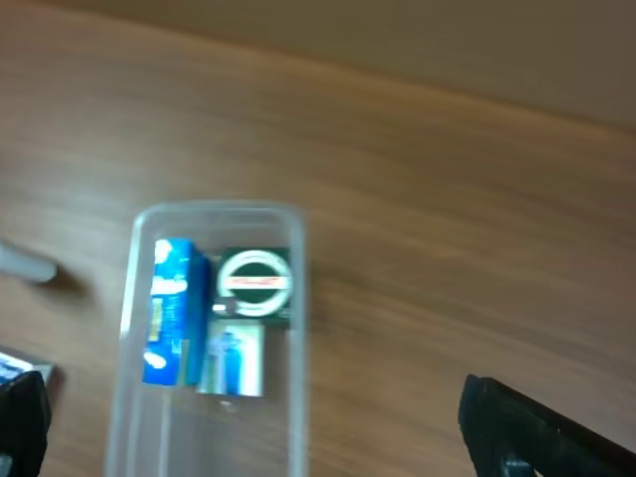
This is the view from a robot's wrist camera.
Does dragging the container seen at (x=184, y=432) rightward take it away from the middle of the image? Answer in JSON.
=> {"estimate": "no"}
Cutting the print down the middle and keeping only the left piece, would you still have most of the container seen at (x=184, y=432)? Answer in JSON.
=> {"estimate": "yes"}
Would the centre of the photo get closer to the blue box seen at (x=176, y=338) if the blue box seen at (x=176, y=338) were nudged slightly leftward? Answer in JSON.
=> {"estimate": "no"}
